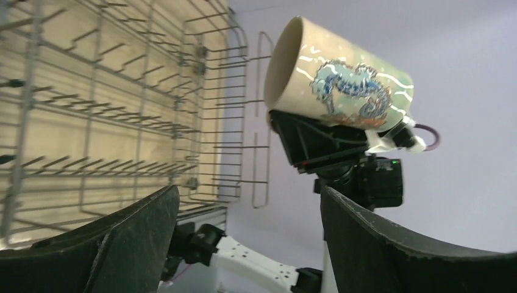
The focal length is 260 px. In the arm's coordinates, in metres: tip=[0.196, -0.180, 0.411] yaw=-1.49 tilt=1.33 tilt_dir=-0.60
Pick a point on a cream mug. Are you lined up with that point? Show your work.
Cream mug: pixel (331, 83)
Where the gripper would land if lowered straight down: left of the image
Gap right in the image ≈ 0.114 m
Gap up in the image ≈ 0.086 m
Image right, in the arm's axes = (cos(yaw), sin(yaw)) = (cos(-1.49), sin(-1.49)) = (0.081, -0.997)
Image up, in the arm's axes = (-sin(yaw), cos(yaw)) = (0.997, 0.081)
Move = gap right × image right + gap up × image up = 0.114 × (0.081, -0.997) + 0.086 × (0.997, 0.081) = (0.095, -0.107) m
New position = tip + move = (0.196, -0.180) + (0.095, -0.107) = (0.291, -0.287) m
Length of the move = √(0.095² + (-0.107)²) = 0.143 m
Lined up (within 0.02 m)? 0.143 ≥ 0.02, so no
